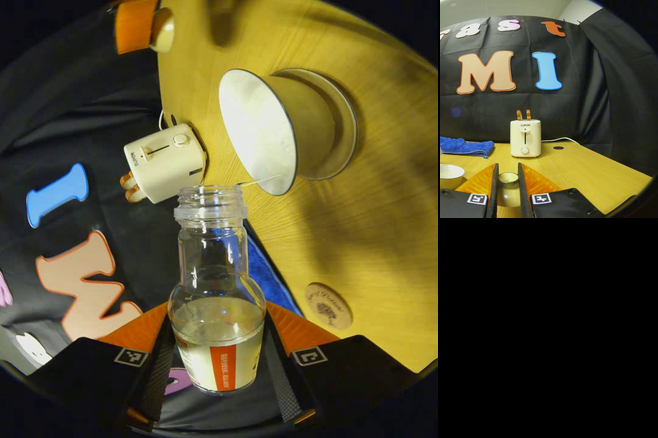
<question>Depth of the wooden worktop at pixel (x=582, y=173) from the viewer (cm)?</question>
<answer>28.5 cm</answer>
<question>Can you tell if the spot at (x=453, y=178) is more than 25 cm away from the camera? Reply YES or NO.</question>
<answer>NO</answer>
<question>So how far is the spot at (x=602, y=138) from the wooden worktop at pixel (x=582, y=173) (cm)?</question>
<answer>45.8 cm</answer>
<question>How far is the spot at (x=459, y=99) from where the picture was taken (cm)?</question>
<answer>53.4 cm</answer>
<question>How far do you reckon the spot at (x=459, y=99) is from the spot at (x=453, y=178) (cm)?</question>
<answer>63.4 cm</answer>
